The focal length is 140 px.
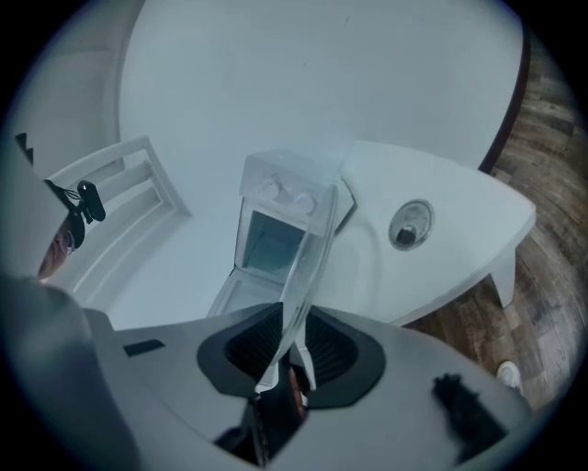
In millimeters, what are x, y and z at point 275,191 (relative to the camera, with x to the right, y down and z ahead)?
(-42, -87, 264)

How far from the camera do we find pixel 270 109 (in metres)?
0.449

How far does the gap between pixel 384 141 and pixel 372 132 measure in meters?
0.060

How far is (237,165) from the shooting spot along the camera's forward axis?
0.615 metres

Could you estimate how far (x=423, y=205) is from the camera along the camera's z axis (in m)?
0.126

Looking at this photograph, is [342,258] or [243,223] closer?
[342,258]

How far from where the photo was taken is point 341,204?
0.908ft

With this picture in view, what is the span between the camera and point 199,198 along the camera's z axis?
778 millimetres

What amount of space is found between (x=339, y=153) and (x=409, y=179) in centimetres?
44.5

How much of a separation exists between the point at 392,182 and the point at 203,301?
0.848m

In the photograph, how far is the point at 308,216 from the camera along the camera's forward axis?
0.303 m

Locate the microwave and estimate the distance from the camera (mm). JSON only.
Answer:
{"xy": [276, 229], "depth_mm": 691}

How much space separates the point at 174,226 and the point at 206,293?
22.26 inches

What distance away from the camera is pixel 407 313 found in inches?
4.20

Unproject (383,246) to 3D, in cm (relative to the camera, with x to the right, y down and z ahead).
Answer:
(12.1, 1.5, 17.4)

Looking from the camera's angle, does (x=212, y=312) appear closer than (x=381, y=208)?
No

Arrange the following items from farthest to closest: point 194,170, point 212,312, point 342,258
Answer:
point 194,170 > point 212,312 > point 342,258

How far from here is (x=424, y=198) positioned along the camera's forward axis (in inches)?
5.00
